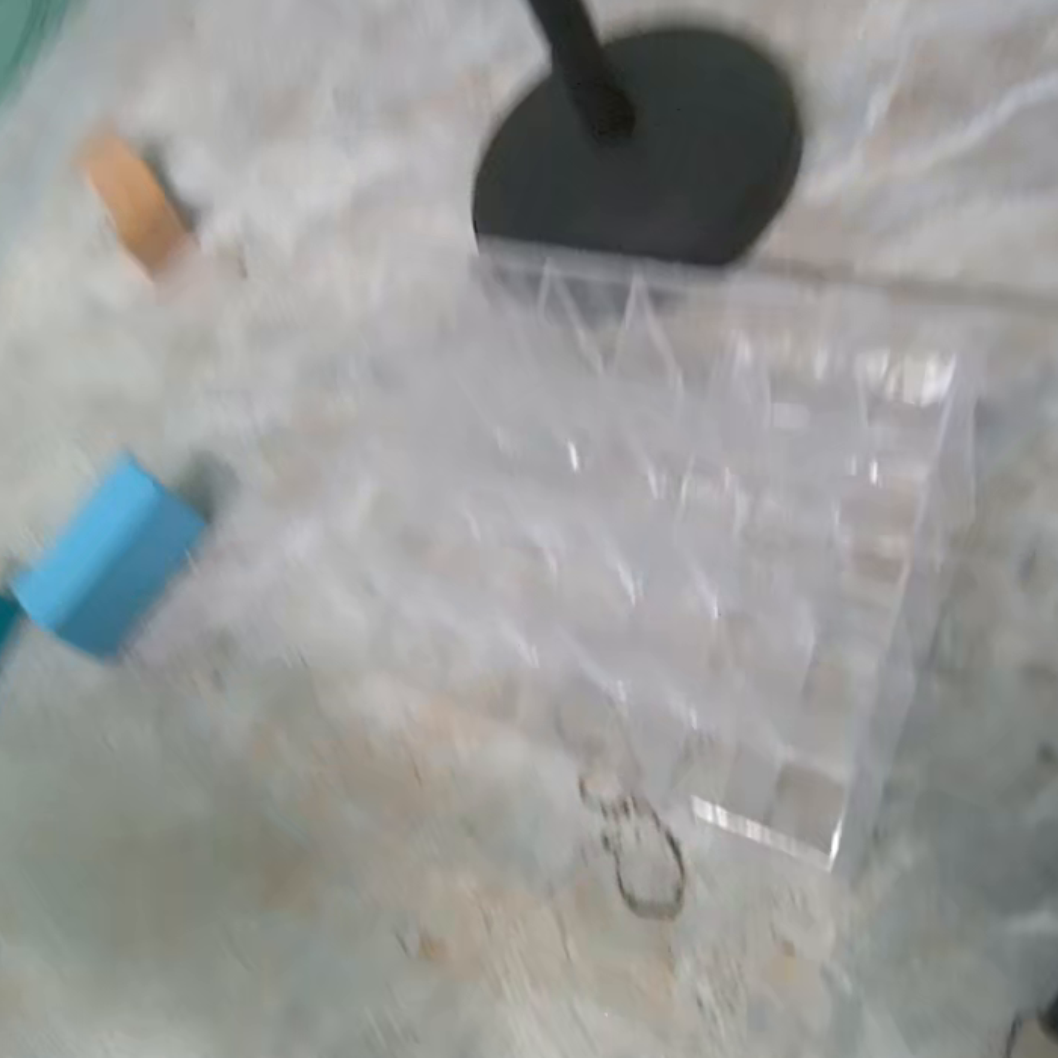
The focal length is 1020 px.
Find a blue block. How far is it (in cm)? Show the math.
Pixel: (127, 538)
Opposite edges: (53, 634), (165, 488)
Apparent size = √((165 − 53)² + (634 − 488)²) = 184 px
Physical size ≈ 5.5 cm
Distance = focal length × physical size / apparent size = 1020 × 5.5 / 184 = 30.5 cm
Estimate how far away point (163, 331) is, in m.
0.382
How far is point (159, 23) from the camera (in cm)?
46.0
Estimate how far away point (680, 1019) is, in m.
0.233
